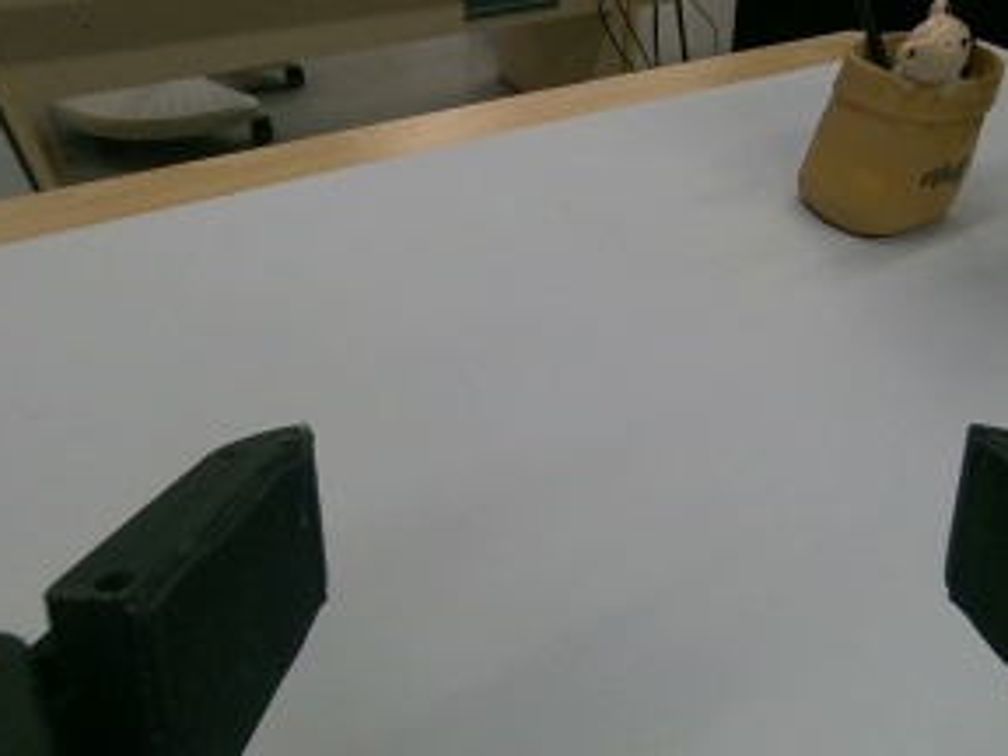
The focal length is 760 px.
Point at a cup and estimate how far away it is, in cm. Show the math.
Location: (887, 159)
Edge pixels: (829, 104), (972, 161)
Apparent size = sqrt((972 - 829)^2 + (161 - 104)^2) = 154 px
Actual size ≈ 7.5 cm
Distance = focal length * actual size / apparent size = 760 * 7.5 / 154 = 37.0 cm
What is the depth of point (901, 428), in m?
0.283
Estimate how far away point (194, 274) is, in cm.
34.4
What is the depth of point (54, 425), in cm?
27.3
